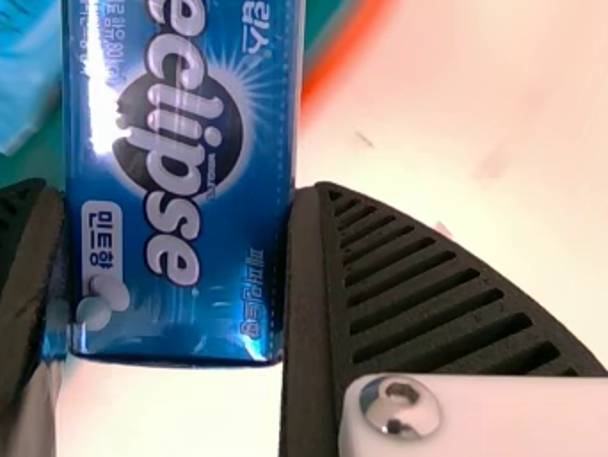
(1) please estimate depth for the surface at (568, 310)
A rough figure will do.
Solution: It's about 35 cm away.
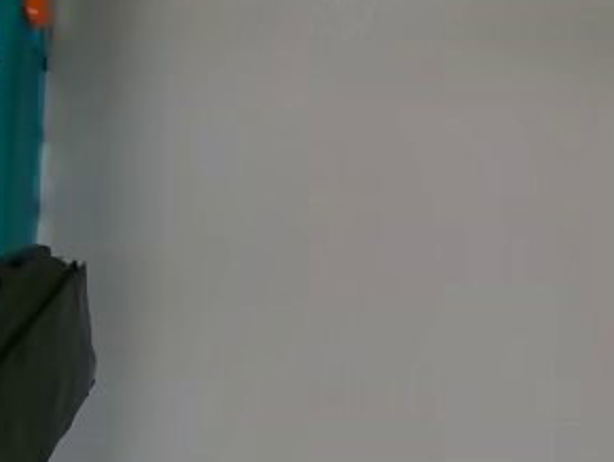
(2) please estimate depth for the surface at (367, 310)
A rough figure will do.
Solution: It's about 37 cm away.
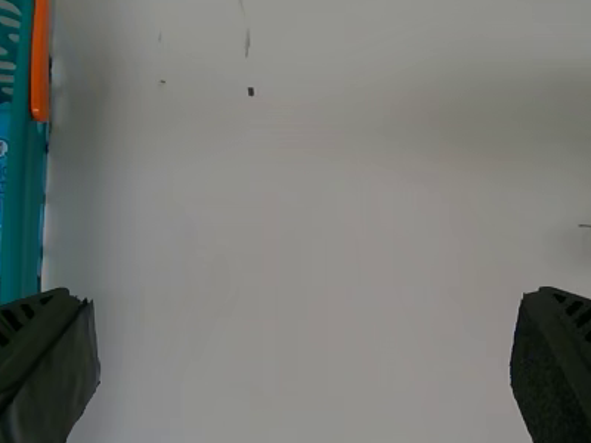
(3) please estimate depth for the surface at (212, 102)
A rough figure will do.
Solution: It's about 40 cm away.
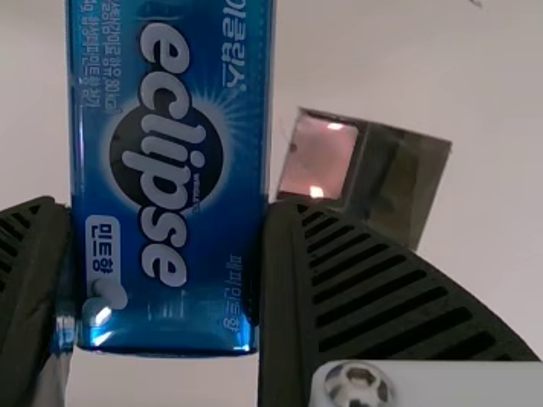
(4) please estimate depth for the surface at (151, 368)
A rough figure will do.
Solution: It's about 24 cm away.
